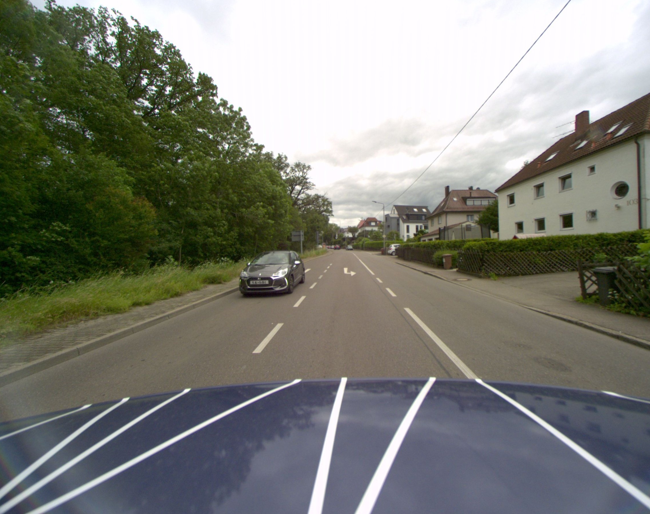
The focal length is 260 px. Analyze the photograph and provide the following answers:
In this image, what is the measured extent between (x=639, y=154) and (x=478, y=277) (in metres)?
12.2

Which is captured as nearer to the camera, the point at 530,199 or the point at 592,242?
the point at 592,242

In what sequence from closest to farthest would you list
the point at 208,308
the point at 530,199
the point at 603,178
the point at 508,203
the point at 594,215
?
1. the point at 208,308
2. the point at 603,178
3. the point at 594,215
4. the point at 530,199
5. the point at 508,203

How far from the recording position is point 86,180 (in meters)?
10.9

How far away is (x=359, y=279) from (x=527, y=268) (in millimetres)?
7311

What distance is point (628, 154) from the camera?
13.3 meters

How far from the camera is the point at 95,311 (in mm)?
6351

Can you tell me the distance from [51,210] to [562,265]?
21.0 metres

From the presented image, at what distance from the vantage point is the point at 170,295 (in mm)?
8630

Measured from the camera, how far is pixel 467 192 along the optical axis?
43.2 metres

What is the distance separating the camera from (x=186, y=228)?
1962 cm

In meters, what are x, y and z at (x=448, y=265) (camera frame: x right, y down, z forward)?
(7.30, 0.49, 14.85)

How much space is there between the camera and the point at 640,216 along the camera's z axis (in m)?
12.8

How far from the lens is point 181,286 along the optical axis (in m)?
9.45

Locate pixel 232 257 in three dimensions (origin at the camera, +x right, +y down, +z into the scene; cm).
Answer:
(-882, -3, 2594)

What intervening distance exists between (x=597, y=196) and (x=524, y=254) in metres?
10.2

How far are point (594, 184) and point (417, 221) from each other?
60.6 m

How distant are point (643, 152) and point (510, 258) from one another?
10805 mm

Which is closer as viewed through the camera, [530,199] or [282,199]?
[530,199]

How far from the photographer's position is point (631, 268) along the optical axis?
223 inches

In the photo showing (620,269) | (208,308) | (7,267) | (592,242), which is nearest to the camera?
(620,269)

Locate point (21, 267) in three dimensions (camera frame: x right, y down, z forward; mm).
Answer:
(-9760, 333, 9268)

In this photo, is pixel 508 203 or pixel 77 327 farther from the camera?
pixel 508 203
